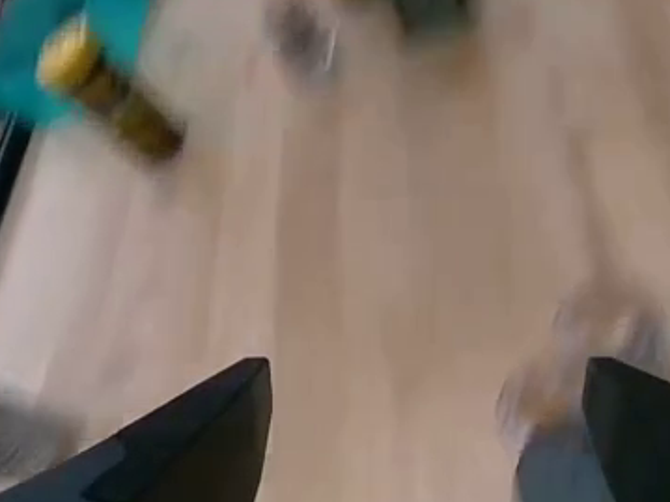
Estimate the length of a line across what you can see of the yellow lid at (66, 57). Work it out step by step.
Real size ≈ 4.9 cm
Opposite edges: (41, 83), (91, 33)
Size in the image = sqrt((91 - 41)^2 + (83 - 33)^2) = 71 px
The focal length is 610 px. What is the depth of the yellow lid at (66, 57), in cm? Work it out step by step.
Distance from the camera = focal length * real size / size in the image = 610 * 4.9 / 71 = 42.1 cm
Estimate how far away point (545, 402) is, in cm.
22.3
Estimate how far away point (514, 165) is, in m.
0.35
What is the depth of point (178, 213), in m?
0.46
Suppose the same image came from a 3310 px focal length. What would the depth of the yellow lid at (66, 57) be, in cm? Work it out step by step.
Distance from the camera = focal length * real size / size in the image = 3310 * 4.9 / 71 = 228.4 cm
